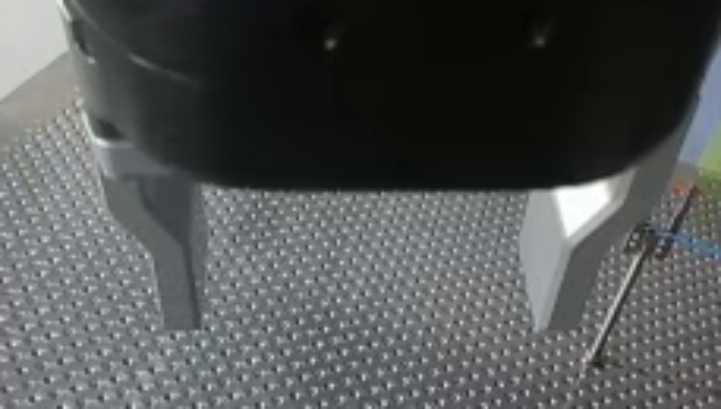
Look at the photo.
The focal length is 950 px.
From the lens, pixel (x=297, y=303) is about 758 mm away.
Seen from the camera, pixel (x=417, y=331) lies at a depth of 758 mm.
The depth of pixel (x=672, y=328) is 831 mm.
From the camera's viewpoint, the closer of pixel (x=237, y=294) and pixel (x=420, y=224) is pixel (x=237, y=294).
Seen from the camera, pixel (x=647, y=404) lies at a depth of 742 mm.
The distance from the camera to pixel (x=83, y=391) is 629 mm.
